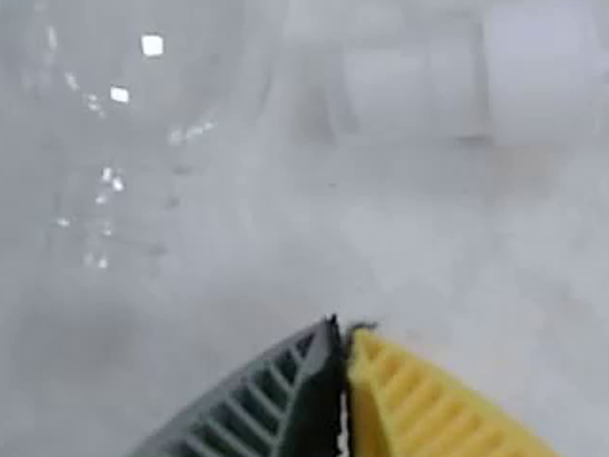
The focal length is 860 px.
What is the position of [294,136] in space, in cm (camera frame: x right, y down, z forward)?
(-0.2, -1.7, 15.9)

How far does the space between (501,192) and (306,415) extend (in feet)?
0.20

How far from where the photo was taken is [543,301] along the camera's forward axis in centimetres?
14.8

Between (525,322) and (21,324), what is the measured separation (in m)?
0.09

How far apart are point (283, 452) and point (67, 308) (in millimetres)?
76

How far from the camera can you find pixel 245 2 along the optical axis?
16.4cm

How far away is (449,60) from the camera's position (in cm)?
15.1

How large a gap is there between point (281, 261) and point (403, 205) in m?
0.03

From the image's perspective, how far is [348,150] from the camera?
159mm

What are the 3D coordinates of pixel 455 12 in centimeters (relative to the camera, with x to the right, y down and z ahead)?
(2.8, -4.0, 15.6)

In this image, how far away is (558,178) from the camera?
150 mm

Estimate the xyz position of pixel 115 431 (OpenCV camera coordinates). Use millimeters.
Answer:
(-34, 36, 162)

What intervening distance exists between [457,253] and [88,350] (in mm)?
70

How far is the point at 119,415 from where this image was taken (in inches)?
6.40

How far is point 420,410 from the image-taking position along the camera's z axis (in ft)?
0.38

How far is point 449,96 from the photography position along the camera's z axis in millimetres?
151

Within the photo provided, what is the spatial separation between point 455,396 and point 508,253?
1.61 inches

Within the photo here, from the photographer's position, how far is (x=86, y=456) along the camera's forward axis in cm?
16.3
